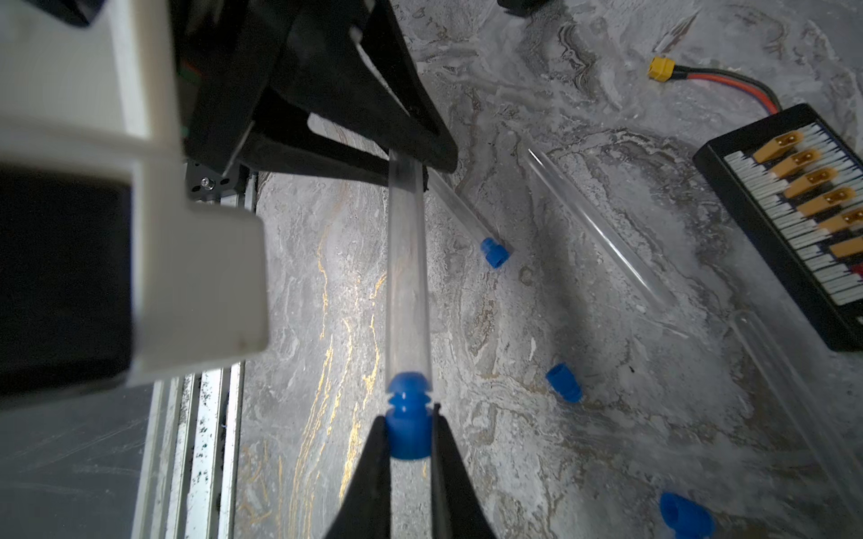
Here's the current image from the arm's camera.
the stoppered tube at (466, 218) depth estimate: 25.4 cm
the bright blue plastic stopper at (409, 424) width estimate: 1.4 cm
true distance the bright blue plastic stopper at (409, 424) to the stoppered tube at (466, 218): 19.0 cm
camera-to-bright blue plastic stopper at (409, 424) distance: 8.7 cm
